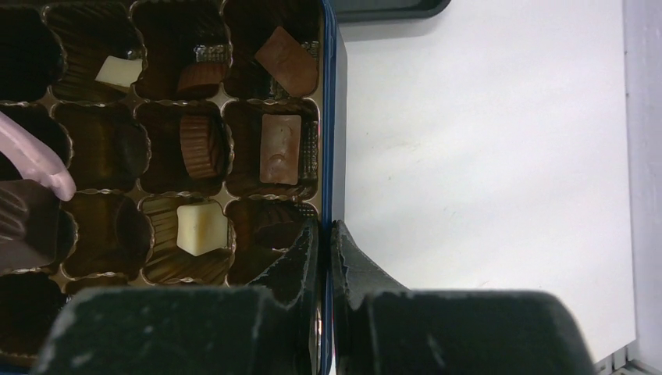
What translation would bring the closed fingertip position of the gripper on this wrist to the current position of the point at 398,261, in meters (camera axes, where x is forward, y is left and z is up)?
(0.160, -0.065, -0.050)

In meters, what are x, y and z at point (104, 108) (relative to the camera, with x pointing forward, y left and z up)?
(0.180, 0.121, 0.043)

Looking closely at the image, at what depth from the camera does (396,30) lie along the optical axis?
0.287 meters

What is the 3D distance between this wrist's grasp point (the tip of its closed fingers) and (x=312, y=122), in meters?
0.065

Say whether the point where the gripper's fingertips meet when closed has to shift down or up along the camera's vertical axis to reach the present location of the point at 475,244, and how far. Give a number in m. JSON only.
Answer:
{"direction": "down", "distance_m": 0.039}

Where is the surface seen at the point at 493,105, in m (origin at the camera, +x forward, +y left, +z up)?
(0.331, -0.162, 0.082)

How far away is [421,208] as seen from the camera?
31.3 cm

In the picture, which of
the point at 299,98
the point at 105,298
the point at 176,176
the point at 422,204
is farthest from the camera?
the point at 422,204

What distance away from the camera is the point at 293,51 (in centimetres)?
17.4

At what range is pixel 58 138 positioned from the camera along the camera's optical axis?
176 mm

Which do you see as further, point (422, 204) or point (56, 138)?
point (422, 204)

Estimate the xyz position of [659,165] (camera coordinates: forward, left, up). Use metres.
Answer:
(0.398, -0.392, 0.028)

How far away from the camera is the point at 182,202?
19.4 cm

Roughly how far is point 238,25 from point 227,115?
46 mm

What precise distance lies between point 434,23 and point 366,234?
198mm

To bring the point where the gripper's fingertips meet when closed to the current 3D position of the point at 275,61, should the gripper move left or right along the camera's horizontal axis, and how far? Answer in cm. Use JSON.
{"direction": "left", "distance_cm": 2.6}

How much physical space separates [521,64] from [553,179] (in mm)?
131

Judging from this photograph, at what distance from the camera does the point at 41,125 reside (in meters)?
0.173

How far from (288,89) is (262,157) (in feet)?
0.128

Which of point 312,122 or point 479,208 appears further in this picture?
point 479,208

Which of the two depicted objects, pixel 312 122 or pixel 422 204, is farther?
pixel 422 204

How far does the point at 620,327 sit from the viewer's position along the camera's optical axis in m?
0.439

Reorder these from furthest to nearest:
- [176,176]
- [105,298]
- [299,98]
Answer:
[176,176] > [299,98] > [105,298]

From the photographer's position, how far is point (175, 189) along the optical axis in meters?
0.193

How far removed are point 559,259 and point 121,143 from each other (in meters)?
0.444

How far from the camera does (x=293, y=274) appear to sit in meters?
0.086

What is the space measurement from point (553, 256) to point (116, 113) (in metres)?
0.438
